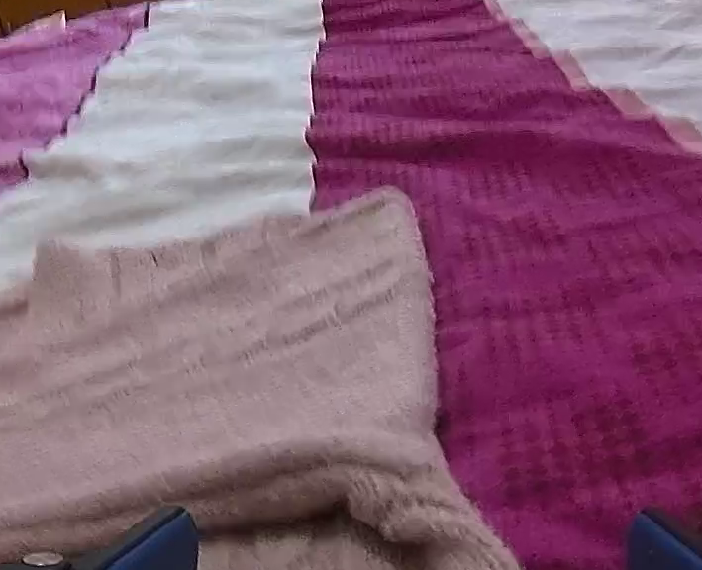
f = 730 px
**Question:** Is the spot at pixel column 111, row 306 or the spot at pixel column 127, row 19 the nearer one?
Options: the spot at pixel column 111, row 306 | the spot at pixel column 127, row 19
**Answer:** the spot at pixel column 111, row 306

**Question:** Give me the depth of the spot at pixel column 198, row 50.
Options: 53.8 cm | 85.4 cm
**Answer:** 85.4 cm

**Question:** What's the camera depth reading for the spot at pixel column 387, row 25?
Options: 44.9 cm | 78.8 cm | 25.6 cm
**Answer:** 78.8 cm

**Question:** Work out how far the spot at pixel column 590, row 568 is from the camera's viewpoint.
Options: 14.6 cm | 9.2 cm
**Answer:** 14.6 cm

